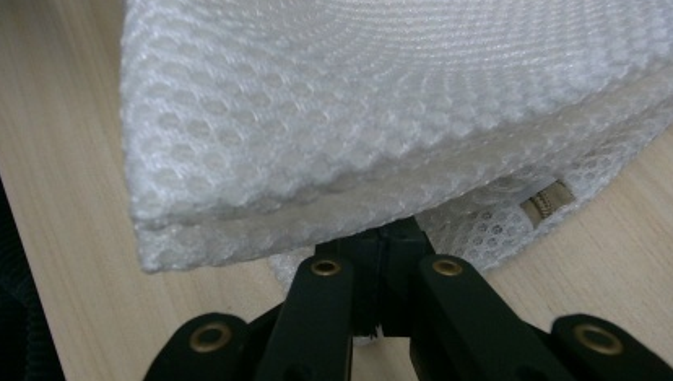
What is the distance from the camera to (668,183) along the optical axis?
11.0cm

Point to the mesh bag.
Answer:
[358,101]

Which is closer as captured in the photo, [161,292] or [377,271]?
[377,271]

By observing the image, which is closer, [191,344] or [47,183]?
[191,344]

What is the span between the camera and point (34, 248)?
0.425ft

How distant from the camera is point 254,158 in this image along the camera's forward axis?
0.056 m

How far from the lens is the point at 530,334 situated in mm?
49

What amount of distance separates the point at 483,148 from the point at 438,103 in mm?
14

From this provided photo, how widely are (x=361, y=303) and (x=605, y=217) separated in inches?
3.47

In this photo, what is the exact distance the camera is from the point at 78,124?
140 millimetres

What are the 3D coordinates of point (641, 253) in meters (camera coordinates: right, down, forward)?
(0.092, 0.019, 0.106)

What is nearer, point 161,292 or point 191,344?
point 191,344

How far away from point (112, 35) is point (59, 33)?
0.026 m

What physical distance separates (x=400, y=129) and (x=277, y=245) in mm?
31

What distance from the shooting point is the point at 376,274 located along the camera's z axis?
7.1 centimetres

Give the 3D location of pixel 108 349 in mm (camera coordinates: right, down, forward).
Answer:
(-77, 53, 118)

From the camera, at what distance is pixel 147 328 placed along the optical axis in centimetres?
11.8

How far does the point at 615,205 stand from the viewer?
0.110 meters
